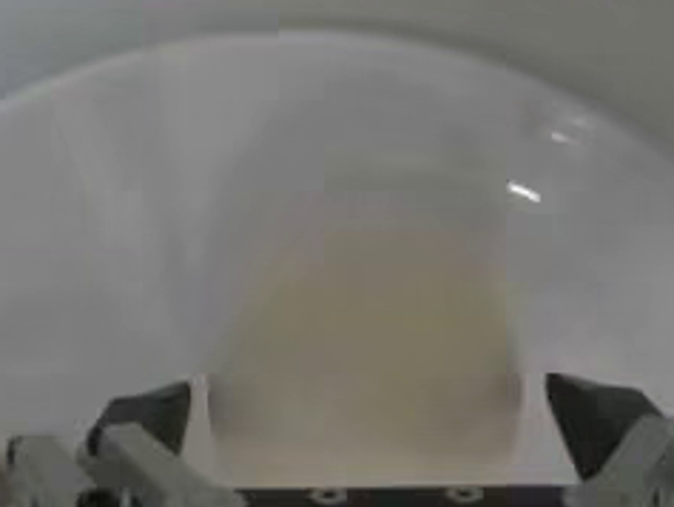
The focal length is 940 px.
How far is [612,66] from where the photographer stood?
26.3 cm

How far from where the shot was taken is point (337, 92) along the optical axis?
22.2 cm

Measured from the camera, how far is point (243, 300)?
236mm

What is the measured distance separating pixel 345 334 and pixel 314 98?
2.43 inches

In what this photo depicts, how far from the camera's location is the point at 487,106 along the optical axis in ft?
0.76

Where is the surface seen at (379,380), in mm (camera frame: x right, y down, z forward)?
(11, 32, 247)

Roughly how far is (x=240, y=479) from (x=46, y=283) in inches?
2.74

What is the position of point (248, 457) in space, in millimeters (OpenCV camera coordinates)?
(-22, 51, 241)

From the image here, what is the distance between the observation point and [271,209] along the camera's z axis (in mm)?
231

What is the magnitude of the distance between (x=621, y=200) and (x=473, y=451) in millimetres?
77

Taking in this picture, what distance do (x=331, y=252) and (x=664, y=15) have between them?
0.395 feet

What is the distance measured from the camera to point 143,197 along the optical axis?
0.22 m

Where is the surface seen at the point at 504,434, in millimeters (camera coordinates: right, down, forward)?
(45, 48, 256)

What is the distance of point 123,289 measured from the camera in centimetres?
22.7

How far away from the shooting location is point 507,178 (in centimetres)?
23.9

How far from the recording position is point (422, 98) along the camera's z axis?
0.23 meters

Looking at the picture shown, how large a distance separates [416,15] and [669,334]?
109 mm
